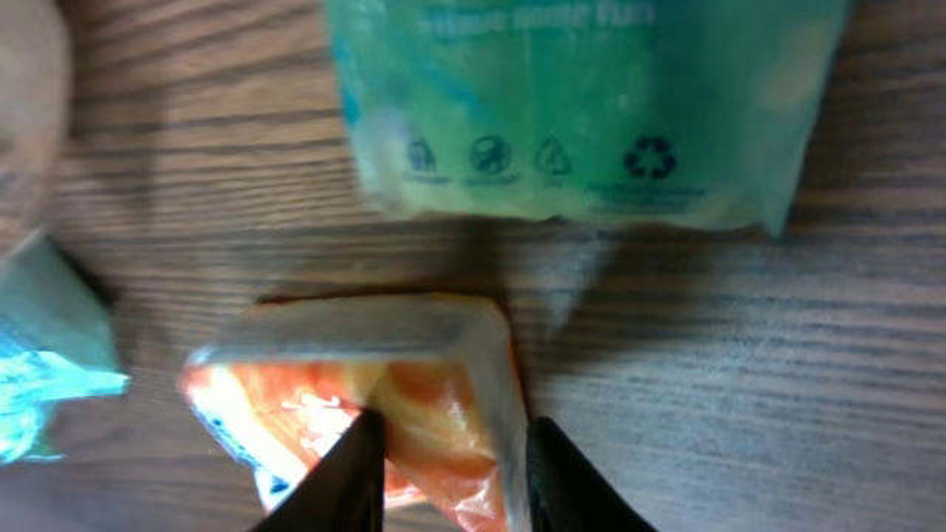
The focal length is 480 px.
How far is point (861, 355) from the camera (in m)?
0.078
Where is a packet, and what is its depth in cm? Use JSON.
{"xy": [402, 355], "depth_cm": 8.4}
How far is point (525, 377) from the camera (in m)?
0.107
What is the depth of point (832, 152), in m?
0.066
